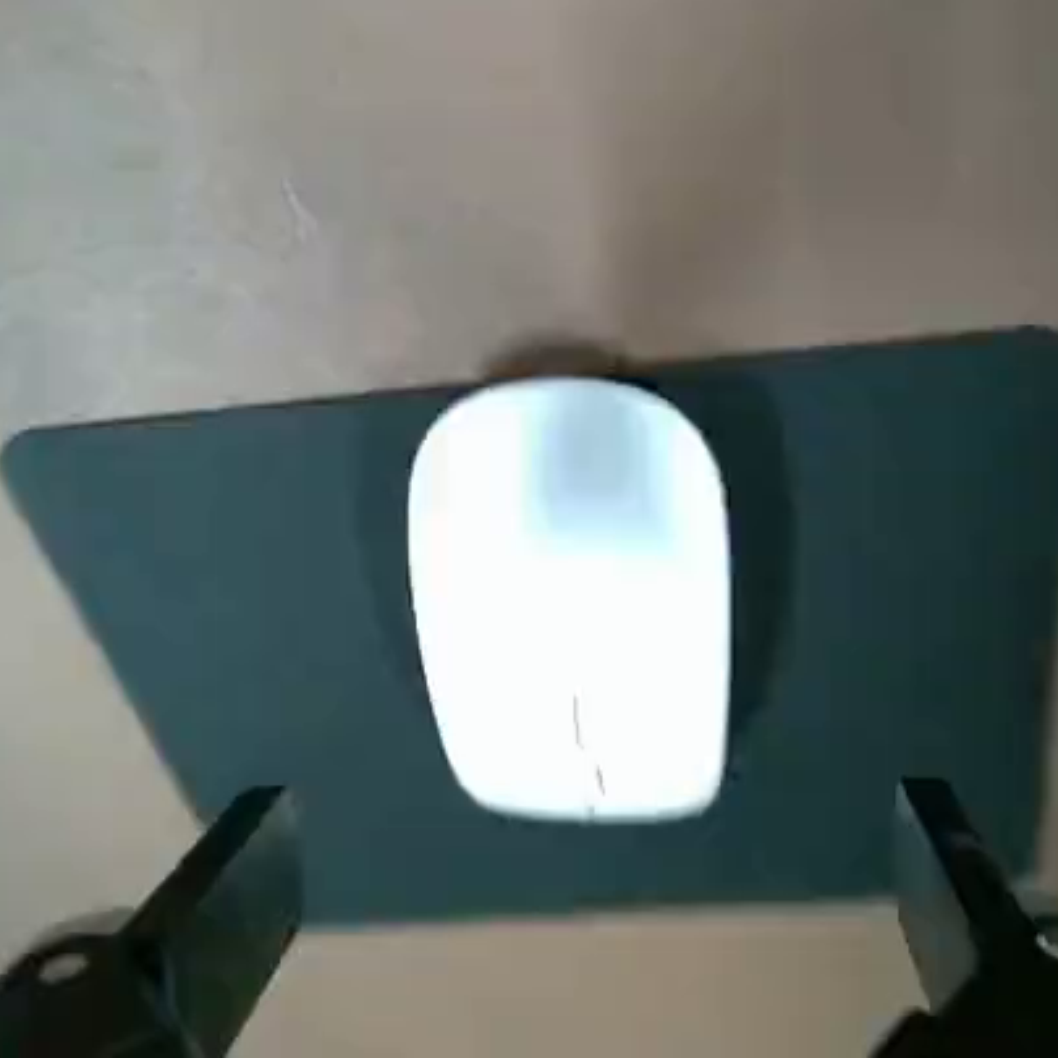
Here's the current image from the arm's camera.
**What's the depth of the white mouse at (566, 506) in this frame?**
~0.18 m

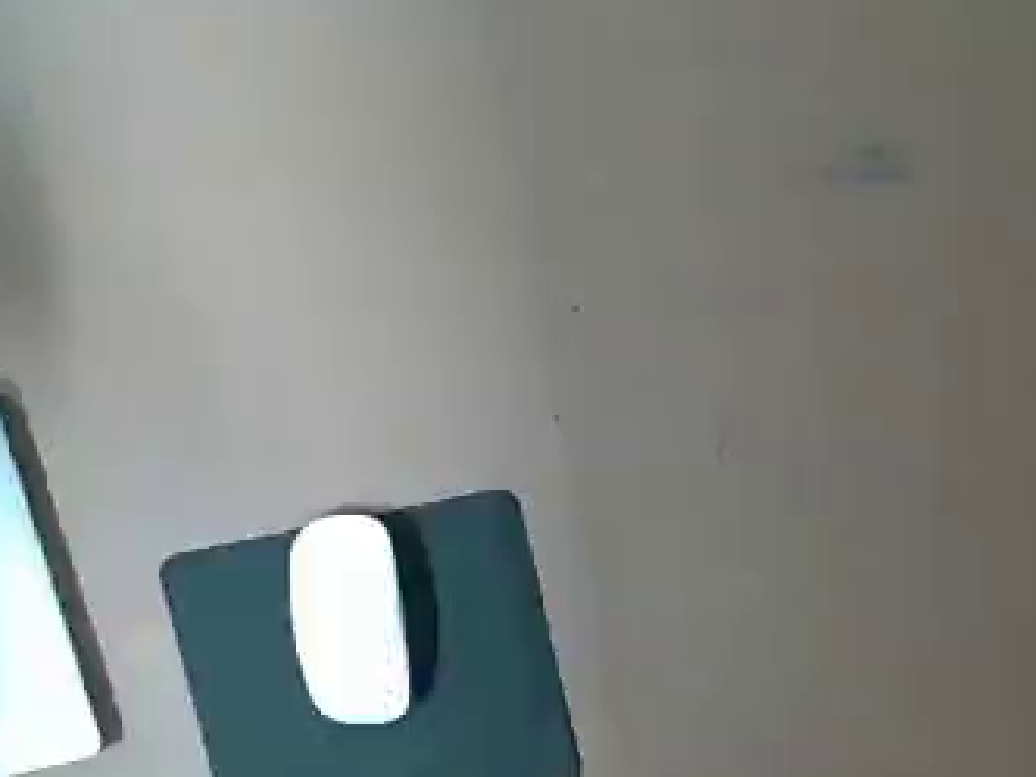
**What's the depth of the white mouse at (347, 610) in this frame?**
~0.63 m

